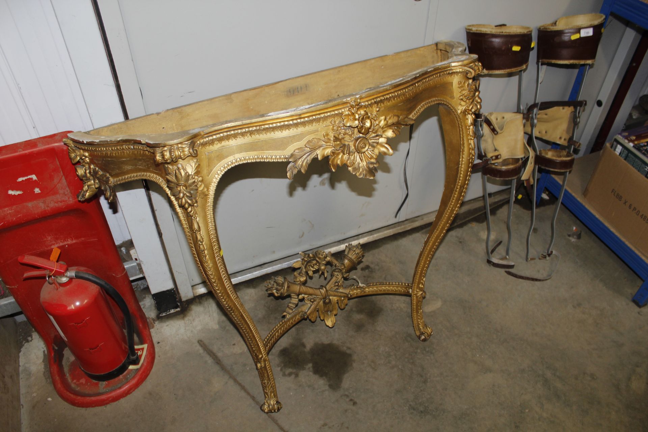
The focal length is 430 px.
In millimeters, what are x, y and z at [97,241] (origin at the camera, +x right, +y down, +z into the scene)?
(-833, 94, 1586)

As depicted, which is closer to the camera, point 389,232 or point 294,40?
point 294,40

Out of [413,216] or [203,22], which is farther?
[413,216]

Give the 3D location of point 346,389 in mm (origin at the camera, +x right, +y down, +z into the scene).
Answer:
(91, 704, 1752)

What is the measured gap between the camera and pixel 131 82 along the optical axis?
1400mm

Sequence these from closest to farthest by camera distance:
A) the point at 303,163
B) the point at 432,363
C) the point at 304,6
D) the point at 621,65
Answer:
1. the point at 303,163
2. the point at 304,6
3. the point at 432,363
4. the point at 621,65

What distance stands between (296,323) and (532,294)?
118cm

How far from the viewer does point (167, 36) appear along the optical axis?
1.38 m

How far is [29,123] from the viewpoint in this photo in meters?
1.39

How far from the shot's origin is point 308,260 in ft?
6.03

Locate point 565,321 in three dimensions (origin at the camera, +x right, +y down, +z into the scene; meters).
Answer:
(1.12, 0.49, 2.01)

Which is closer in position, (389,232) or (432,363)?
(432,363)

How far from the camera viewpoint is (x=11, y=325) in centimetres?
190

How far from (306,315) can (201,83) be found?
101 cm

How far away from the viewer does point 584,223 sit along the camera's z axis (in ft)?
7.61

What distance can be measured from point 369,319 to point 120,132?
1.30 meters

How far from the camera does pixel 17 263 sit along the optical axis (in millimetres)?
1497

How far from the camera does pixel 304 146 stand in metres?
1.22

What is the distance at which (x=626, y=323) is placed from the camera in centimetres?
201

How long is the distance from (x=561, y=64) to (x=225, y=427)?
2296 mm

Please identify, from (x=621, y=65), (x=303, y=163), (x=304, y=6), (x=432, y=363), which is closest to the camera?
(x=303, y=163)

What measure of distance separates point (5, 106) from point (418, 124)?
161 cm

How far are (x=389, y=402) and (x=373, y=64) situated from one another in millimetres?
1321
